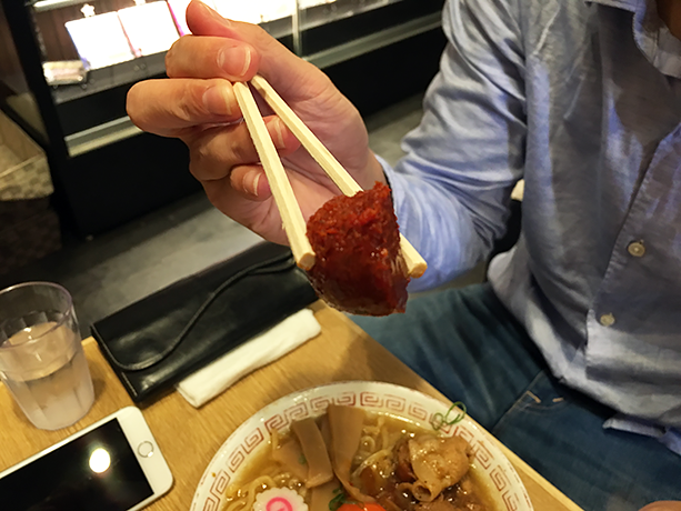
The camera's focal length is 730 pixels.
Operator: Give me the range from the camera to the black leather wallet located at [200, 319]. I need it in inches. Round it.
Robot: I'd say 24 in.
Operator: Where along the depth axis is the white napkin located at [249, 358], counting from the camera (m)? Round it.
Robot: It's about 0.60 m away.
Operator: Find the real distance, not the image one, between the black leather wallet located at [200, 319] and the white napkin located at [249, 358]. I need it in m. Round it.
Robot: 0.06 m or so.
